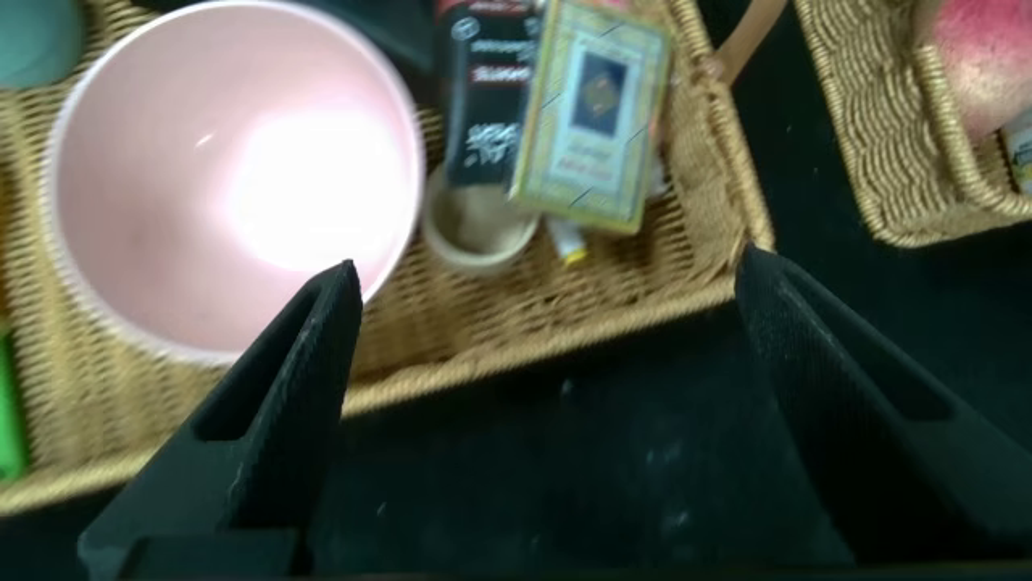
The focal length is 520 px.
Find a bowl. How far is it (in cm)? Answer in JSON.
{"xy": [234, 170], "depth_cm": 27.0}
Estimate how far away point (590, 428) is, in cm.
27.5
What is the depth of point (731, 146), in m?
0.226
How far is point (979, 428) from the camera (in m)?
0.072
